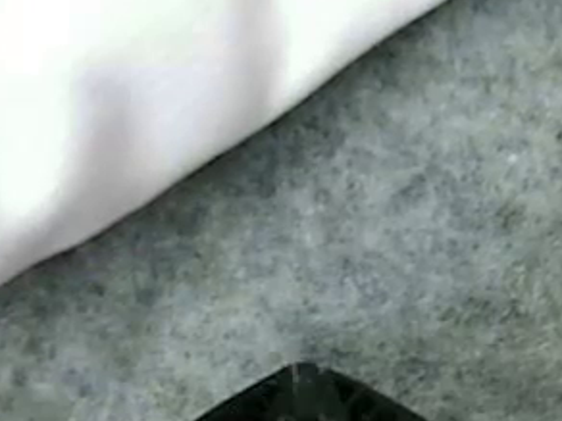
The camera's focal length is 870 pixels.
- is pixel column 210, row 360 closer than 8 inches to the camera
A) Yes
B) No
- A)
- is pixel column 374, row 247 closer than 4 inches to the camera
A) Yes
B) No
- B)
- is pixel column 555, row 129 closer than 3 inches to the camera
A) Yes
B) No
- B)
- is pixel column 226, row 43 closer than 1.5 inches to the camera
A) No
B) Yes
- A)
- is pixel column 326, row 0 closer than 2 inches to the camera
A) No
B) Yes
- A)
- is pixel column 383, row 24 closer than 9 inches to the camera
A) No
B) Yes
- B)
